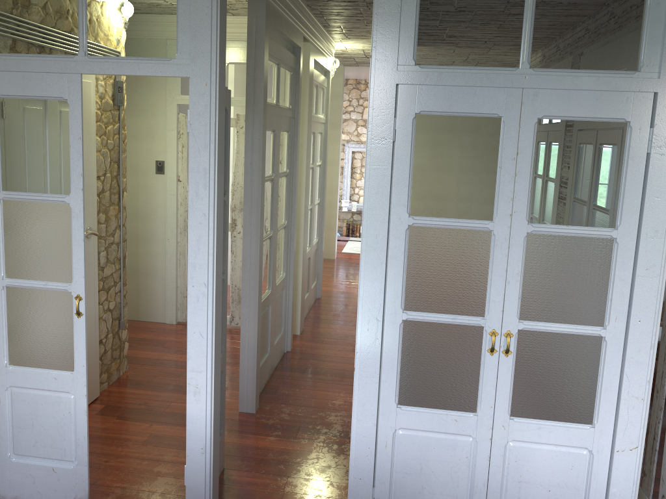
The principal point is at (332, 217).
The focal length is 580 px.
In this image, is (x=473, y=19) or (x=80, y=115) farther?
(x=80, y=115)

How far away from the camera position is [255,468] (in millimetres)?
3371

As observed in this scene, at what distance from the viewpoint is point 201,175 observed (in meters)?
2.60

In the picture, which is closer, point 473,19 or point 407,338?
point 473,19

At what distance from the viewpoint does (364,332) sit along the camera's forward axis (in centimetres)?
260

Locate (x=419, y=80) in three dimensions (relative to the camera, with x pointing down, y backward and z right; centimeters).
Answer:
(-57, -242, 36)

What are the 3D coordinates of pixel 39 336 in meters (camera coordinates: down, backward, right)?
(0.59, -2.85, -1.45)

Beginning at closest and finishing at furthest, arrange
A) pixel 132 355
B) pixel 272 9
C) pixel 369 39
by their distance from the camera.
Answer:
1. pixel 272 9
2. pixel 132 355
3. pixel 369 39

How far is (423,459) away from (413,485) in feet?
0.46

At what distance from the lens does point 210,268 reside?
8.76ft

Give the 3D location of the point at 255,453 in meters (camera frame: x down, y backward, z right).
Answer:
(1.45, -3.53, -0.48)

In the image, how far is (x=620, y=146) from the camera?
7.78 ft

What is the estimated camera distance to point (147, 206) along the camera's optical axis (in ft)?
18.6

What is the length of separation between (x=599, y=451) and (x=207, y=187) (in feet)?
6.89

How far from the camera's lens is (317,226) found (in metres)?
6.71

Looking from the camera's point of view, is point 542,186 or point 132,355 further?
point 132,355

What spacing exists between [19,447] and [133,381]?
151 centimetres

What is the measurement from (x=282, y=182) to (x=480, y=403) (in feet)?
10.8

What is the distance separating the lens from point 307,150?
542cm

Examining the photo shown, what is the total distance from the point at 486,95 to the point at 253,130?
1.79m

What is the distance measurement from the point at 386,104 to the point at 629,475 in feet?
6.36

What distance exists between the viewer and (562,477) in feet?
8.50

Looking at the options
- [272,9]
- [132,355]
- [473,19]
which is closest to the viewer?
[473,19]
